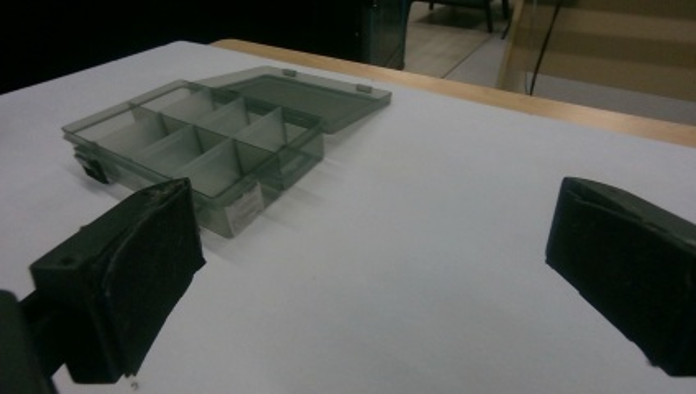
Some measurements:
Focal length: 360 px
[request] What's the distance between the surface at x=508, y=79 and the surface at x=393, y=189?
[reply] 141.1 centimetres
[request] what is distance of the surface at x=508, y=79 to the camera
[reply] 146.9 centimetres
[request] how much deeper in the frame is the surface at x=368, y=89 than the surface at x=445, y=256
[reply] 20.0 centimetres
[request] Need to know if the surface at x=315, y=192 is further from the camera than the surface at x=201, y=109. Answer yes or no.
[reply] no
